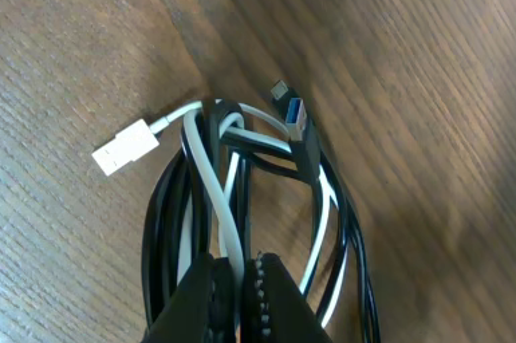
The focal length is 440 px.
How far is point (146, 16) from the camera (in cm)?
19.0
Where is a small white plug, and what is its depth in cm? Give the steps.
Pixel: (133, 144)
Opposite edges: (99, 165), (151, 130)
Size in pixels = √((151 - 99)² + (165 - 130)²) = 63 px
Real size ≈ 2.6 cm
Distance = focal length × real size / size in pixels = 440 × 2.6 / 63 = 18.2 cm
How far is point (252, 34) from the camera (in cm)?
20.8
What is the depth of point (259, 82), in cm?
21.1
